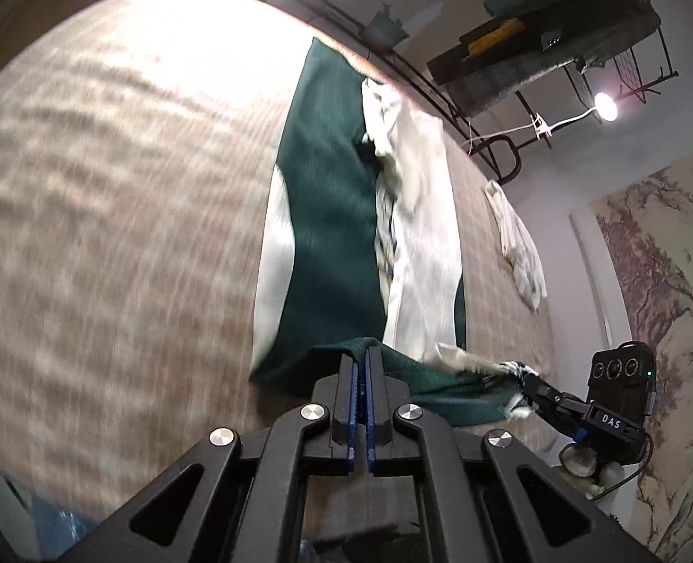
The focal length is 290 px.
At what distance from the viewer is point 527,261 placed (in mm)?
553

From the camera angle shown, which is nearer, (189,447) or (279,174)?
(189,447)

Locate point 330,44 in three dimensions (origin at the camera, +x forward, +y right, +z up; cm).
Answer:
(37.2, -3.2, 40.2)

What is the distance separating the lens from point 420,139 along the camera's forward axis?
1.393ft

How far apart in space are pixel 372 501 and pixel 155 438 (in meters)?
0.156

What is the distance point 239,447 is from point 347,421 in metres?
0.034

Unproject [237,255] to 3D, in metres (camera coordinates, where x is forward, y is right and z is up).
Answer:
(0.179, -0.071, 0.017)

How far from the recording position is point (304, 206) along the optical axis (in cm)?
21.7

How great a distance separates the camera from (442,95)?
1.072 meters

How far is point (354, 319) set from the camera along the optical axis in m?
0.217

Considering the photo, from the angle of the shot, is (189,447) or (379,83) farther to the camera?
(379,83)

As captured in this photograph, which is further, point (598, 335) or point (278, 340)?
point (598, 335)

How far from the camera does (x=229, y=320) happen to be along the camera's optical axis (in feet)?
0.532

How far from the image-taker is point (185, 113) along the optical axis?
181 mm

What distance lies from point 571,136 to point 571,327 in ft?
3.807

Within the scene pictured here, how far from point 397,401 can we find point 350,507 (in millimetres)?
135

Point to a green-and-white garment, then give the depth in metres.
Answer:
[329,228], 0.226 metres

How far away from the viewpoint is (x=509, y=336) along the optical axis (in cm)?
40.9

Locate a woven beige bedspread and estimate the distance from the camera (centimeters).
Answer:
[121,218], 13.4 centimeters
